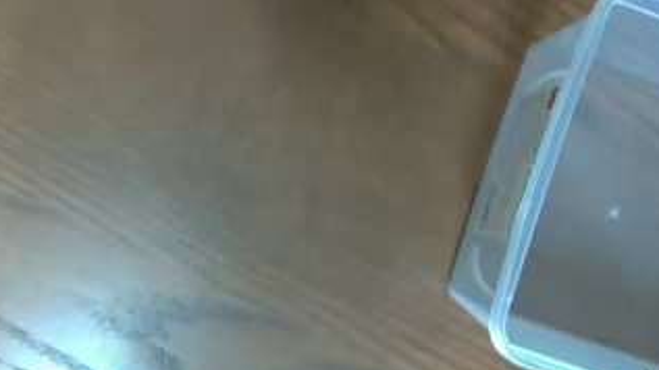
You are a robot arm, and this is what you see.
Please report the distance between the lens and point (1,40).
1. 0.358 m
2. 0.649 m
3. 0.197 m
1. 0.358 m
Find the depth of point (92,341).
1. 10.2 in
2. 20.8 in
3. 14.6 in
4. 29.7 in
3. 14.6 in
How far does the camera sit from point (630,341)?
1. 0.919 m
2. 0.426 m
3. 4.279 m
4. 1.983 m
2. 0.426 m
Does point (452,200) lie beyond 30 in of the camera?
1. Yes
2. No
2. No
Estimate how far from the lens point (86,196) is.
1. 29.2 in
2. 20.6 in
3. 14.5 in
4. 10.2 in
3. 14.5 in
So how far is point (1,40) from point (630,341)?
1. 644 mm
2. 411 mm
2. 411 mm
